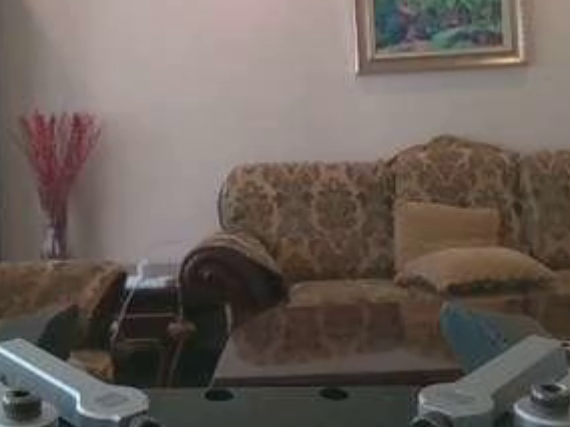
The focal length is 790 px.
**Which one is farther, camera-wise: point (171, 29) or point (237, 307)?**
point (171, 29)

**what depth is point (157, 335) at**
about 2.92 m

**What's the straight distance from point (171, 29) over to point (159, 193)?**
about 0.79 m

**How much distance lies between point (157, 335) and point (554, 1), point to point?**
about 2.38 m

